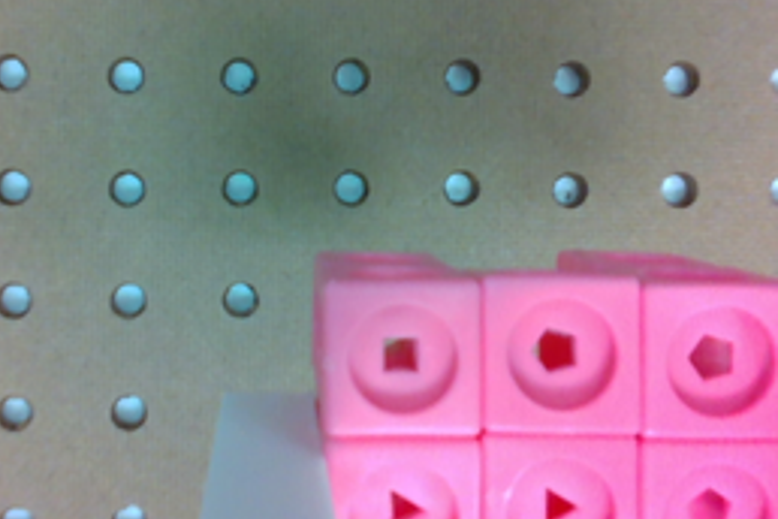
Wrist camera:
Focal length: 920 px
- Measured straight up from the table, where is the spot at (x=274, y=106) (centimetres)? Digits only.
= 0.0
